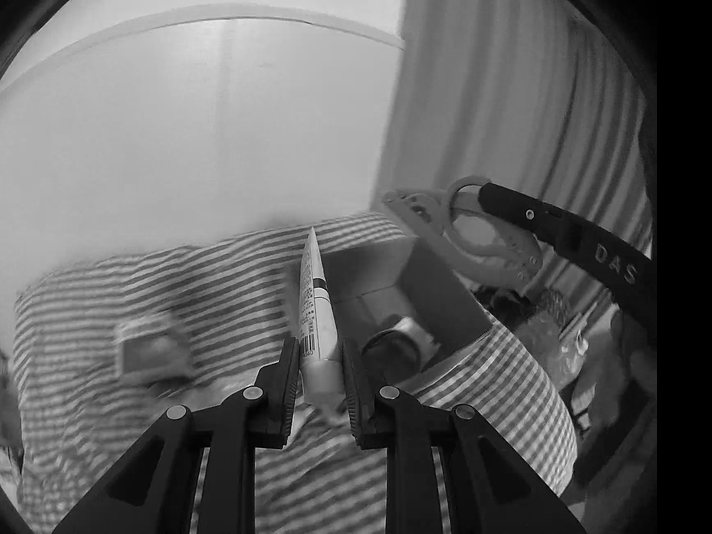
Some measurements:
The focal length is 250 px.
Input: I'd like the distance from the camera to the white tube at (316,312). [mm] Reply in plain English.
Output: 130 mm, roughly.
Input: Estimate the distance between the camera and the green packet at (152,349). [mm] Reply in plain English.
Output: Its depth is about 248 mm.
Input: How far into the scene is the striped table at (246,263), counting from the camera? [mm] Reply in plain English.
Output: Depth: 406 mm.
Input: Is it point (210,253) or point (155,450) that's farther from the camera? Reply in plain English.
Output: Point (210,253) is the more distant one.
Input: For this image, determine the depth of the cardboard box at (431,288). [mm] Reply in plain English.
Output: 359 mm.
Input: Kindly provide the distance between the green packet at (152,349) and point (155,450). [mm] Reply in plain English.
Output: It's about 258 mm.
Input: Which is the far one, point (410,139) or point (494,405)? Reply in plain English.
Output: The more distant is point (410,139).
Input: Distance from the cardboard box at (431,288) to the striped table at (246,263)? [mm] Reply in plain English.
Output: My estimate is 297 mm.
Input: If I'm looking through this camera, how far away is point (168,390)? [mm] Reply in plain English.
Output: 249 mm or so.
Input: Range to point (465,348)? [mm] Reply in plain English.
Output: It's about 234 mm away.
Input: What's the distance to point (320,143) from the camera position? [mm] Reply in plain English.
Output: The depth is 416 mm.
